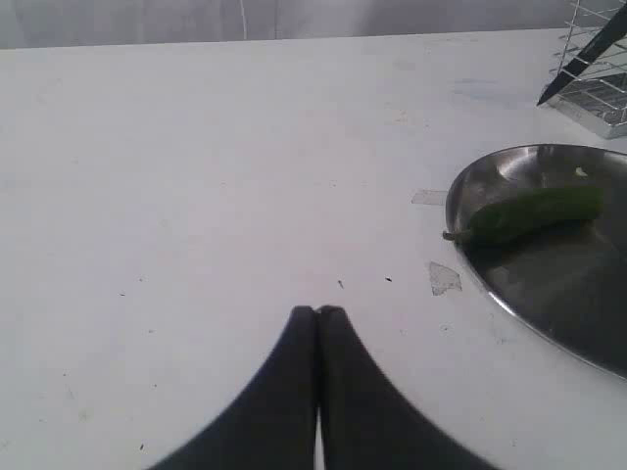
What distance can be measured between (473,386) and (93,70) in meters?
0.55

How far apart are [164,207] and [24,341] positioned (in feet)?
0.44

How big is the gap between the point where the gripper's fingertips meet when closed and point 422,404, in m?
0.16

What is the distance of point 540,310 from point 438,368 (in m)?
0.09

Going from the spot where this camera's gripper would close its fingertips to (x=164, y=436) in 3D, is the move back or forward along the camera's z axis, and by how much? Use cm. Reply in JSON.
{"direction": "forward", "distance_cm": 11.7}

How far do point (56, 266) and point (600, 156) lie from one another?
45.3cm

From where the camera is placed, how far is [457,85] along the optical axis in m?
0.59

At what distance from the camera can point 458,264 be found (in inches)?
13.29

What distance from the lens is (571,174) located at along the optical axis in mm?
429

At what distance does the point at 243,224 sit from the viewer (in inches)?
14.26

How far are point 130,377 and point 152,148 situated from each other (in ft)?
0.79

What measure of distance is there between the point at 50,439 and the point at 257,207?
20.2cm

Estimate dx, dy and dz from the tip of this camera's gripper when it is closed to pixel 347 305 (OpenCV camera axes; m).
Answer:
(0.020, 0.026, 0.184)

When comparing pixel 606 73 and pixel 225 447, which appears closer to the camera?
pixel 225 447

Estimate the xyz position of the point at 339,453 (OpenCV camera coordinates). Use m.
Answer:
(0.004, 0.031, 0.063)

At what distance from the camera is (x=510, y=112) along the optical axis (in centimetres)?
53.2

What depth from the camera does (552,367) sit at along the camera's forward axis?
275mm

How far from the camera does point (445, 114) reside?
523mm

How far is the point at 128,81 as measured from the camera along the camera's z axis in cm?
56.2

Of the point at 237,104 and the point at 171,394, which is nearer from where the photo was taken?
the point at 171,394

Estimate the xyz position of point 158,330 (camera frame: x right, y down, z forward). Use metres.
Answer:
(-0.090, 0.069, 0.284)

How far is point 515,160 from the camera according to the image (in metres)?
0.44

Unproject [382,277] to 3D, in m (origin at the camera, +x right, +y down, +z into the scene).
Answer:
(0.047, 0.043, 0.325)

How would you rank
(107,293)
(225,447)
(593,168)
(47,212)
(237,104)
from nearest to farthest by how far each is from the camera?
(225,447), (107,293), (47,212), (593,168), (237,104)

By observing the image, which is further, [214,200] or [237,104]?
[237,104]

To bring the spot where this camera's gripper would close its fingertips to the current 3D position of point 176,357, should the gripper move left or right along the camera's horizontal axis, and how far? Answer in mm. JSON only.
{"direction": "left", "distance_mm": 77}

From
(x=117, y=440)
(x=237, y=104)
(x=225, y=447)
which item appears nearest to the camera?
(x=225, y=447)
